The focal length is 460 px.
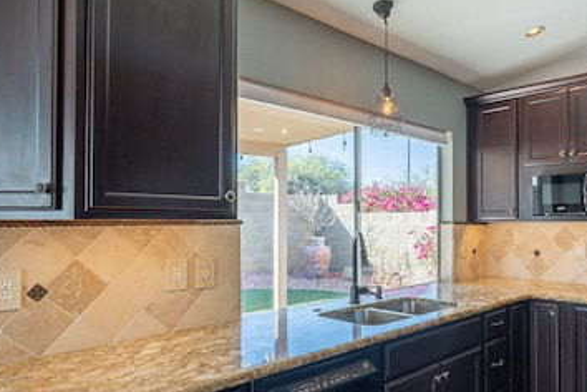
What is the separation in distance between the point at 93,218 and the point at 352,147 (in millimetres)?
1975

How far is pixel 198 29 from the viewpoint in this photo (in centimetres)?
183

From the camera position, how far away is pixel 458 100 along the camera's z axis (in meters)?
3.70

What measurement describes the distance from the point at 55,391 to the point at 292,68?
183cm

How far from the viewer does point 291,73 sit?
2.59 metres

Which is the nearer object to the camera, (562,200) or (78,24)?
(78,24)

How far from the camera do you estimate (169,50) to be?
5.76 ft

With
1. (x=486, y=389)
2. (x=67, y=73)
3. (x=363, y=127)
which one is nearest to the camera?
(x=67, y=73)

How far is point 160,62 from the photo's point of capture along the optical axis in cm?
173

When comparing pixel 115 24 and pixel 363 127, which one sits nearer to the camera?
pixel 115 24

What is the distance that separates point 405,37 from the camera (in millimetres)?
2968

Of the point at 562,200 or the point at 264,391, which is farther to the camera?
the point at 562,200

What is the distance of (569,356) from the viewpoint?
2.70 m

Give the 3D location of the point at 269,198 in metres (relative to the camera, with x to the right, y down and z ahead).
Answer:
(-0.12, 0.02, 2.94)

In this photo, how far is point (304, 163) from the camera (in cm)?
307

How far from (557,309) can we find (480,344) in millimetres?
696

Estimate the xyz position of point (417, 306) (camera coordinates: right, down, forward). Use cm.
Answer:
(80, 71, 283)

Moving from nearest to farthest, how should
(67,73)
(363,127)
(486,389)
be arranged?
(67,73) → (486,389) → (363,127)

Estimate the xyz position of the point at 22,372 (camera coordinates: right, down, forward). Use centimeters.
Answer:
(-85, 58, 165)

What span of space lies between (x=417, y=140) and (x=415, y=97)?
1.14 ft

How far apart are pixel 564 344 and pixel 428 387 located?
1.20 metres

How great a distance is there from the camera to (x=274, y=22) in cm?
253

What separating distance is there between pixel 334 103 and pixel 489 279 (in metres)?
2.09
